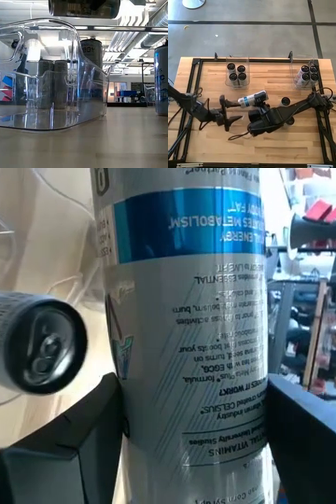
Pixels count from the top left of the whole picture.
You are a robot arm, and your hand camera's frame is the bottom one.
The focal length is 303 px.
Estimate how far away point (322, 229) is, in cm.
218.4
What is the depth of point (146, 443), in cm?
9.0
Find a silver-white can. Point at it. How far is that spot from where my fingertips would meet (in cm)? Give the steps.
Where the fingertips would meet: at (195, 388), depth ≈ 10.9 cm
Silver-white can: at (182, 336), depth ≈ 8.4 cm
Forward = object depth - fingertip depth = 8.4 - 10.9 = -2.5 cm
Right of the fingertips ≈ -0.6 cm
Down from the fingertips ≈ -1.8 cm
Total distance = √(forward² + right² + down²) = √((-2.5)² + (-0.6)² + (-1.8)²) = 3.1 cm
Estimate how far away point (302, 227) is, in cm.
216.0
